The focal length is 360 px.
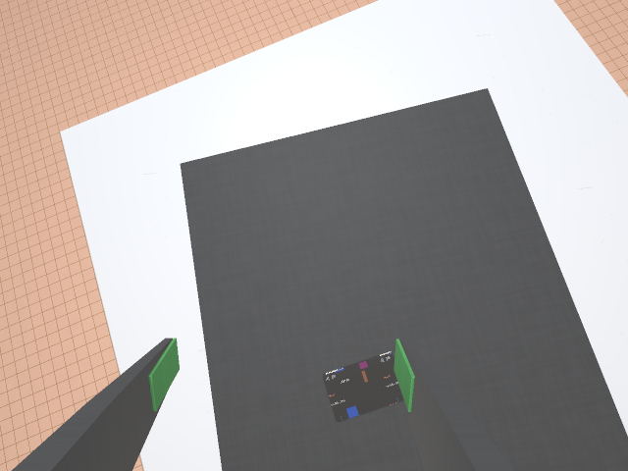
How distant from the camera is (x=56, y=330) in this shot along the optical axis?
1382 millimetres

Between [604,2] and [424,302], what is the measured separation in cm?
186.5

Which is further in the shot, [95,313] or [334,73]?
[95,313]

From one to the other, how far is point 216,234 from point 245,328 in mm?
128

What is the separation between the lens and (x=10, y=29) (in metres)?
1.765

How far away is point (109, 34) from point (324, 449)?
2004mm

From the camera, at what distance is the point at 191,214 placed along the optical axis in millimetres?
489

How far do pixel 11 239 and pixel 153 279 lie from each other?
1448 millimetres

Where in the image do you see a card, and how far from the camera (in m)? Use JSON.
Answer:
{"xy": [363, 387], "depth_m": 0.418}

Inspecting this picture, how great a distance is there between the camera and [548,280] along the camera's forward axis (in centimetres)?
43.0

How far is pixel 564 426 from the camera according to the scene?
0.392 metres

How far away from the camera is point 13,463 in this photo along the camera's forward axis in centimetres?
127.8

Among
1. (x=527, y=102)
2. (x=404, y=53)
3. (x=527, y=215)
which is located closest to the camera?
(x=527, y=215)

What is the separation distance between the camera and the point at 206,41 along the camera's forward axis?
5.411 ft

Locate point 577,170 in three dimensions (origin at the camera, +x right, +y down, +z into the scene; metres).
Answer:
(0.332, -0.082, 0.460)

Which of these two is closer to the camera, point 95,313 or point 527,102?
point 527,102

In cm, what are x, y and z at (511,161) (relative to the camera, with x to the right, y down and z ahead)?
(25.4, -9.5, 46.9)

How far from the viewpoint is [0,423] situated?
1.315m
